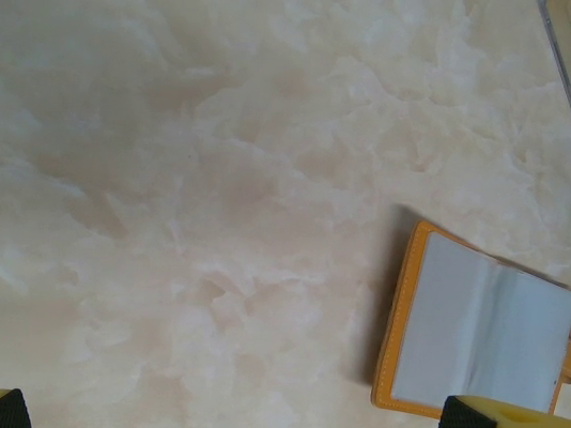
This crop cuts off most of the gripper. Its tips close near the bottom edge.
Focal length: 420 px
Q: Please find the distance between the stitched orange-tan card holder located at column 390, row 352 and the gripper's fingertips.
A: Roughly 15.5 centimetres
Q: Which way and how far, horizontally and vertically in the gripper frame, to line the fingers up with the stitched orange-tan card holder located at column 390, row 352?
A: Right: 8.4 centimetres; down: 7.0 centimetres
